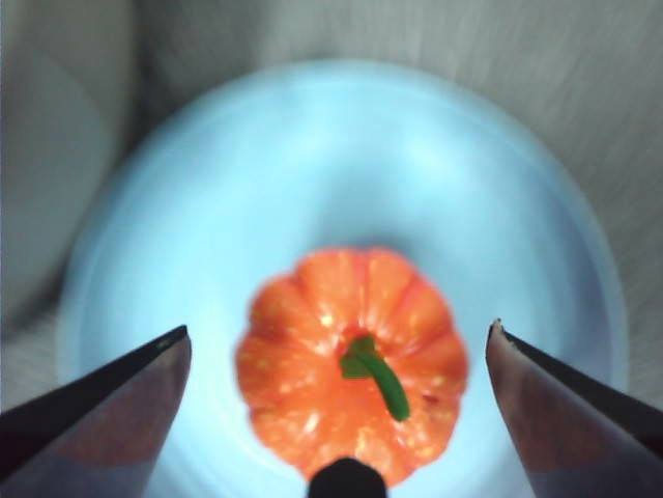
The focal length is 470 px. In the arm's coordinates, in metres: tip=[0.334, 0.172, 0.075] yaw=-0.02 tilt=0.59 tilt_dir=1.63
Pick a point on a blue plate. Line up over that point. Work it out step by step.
Blue plate: pixel (342, 156)
Spot straight below the gripper: (340, 338)
Error right in the picture ≈ -0.002 m
Error up in the picture ≈ 0.079 m
Picture right, in the arm's axes = (cos(yaw), sin(yaw)) = (cos(-0.02), sin(-0.02)) = (1.000, -0.020)
Picture up, in the arm's axes = (-sin(yaw), cos(yaw)) = (0.020, 1.000)
Move = error right * picture right + error up * picture up = -0.002 * (1.000, -0.020) + 0.079 * (0.020, 1.000) = (0.000, 0.079) m
Target = tip + move = (0.334, 0.172) + (0.000, 0.079) = (0.334, 0.251) m
Distance to move = sqrt(0.000^2 + 0.079^2) = 0.079 m
Lined up to begin with (within 0.02 m)? 0.079 >= 0.02, so no
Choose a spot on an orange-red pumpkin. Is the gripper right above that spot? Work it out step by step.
Orange-red pumpkin: pixel (352, 379)
Spot straight below the gripper: (340, 338)
Error right in the picture ≈ 0.004 m
Error up in the picture ≈ -0.011 m
Picture right, in the arm's axes = (cos(yaw), sin(yaw)) = (cos(-0.02), sin(-0.02)) = (1.000, -0.020)
Picture up, in the arm's axes = (-sin(yaw), cos(yaw)) = (0.020, 1.000)
Move = error right * picture right + error up * picture up = 0.004 * (1.000, -0.020) + (-0.011) * (0.020, 1.000) = (0.004, -0.011) m
Target = tip + move = (0.334, 0.172) + (0.004, -0.011) = (0.338, 0.161) m
Distance to move = sqrt(0.004^2 + (-0.011)^2) = 0.012 m
Lined up (within 0.02 m)? 0.012 < 0.02, so yes
